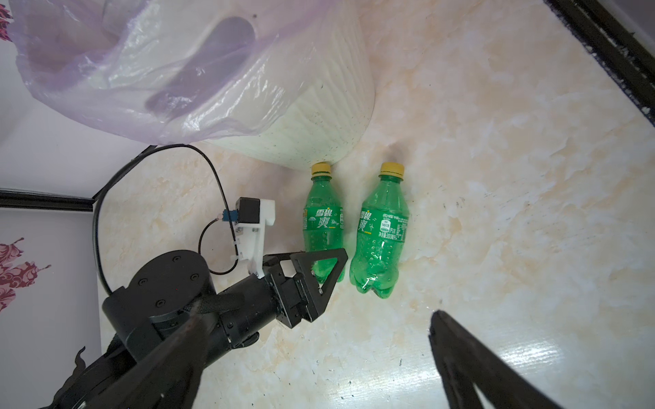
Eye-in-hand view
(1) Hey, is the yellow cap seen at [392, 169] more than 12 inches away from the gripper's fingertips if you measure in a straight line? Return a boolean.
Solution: false
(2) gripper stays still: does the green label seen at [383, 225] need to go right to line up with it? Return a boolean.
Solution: false
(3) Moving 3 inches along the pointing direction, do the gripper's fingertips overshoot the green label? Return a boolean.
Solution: false
